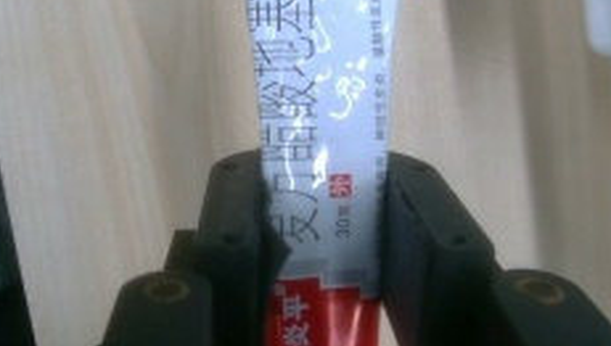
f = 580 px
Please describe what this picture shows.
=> A black robotic gripper is positioned around a white and red tube printed with Chinese characters, above a light wood-grain surface.
Along the viewing direction, how far away is pixel (x=27, y=19)? Round it. Say it as you would aloud.
=> eighteen centimetres
What distance separates pixel (x=339, y=112) from the camera? Round it. Say it as you would aloud.
=> nine centimetres
Tell me the distance between the camera and the tube @ (x=318, y=106). Round it. Say it as you would aloud.
=> nine centimetres
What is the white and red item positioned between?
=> Two black gripper jaws
Which is farther from the spot the photo was taken from, pixel (x=429, y=114) or pixel (x=273, y=228)?
=> pixel (x=429, y=114)
